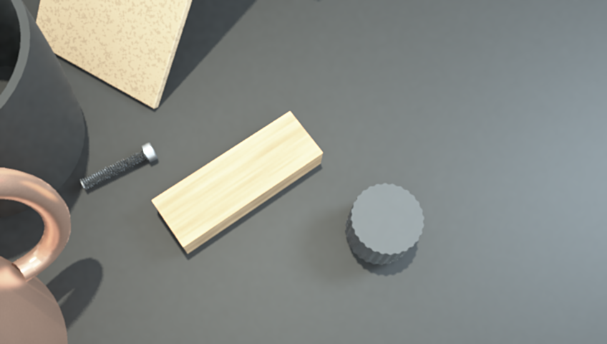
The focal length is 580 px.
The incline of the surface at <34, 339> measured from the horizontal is 89°.
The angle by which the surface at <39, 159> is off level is 87°.
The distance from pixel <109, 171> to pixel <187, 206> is 2 inches.
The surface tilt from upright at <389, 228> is 90°.
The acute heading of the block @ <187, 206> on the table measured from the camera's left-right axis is 36°.
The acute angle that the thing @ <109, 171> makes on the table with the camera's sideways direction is 30°.
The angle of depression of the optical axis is 70°.
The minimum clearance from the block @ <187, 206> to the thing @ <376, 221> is 1 inch.
